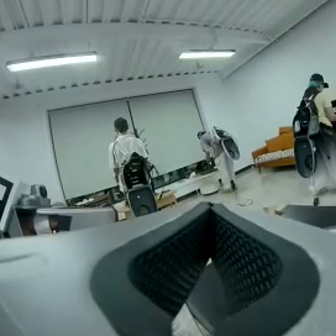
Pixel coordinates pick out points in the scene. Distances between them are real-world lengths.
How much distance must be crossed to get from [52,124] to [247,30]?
4315mm

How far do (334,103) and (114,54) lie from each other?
3.470m

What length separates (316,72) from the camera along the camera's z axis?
2.304 meters

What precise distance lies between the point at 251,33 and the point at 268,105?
167.7 centimetres

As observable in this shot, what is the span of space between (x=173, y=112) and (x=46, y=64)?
2.981 meters

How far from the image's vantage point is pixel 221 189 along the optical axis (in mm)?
3873

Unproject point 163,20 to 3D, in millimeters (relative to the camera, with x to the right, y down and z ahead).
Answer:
(-154, -1966, 2051)

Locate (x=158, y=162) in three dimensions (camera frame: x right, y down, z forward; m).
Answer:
(-0.217, -0.124, 4.454)

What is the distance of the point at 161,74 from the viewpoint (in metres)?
3.976

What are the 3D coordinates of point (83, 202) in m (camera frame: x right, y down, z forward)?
(-1.748, 0.741, 3.980)

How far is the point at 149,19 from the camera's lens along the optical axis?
1.988 m

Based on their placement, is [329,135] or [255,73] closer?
[329,135]

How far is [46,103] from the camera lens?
3.505 metres

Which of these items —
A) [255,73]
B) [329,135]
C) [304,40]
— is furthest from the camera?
[255,73]

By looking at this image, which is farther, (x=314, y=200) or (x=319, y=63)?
(x=319, y=63)

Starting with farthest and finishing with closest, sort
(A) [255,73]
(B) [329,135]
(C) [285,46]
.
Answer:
(A) [255,73] > (C) [285,46] > (B) [329,135]

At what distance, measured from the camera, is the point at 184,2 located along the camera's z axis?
174.5 cm

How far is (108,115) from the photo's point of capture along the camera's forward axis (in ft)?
13.219

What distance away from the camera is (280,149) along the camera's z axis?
3472mm

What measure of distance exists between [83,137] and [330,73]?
4.947 meters

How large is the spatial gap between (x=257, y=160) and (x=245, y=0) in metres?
3.153

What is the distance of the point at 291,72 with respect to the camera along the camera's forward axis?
277.6 cm

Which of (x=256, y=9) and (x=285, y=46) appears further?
(x=285, y=46)
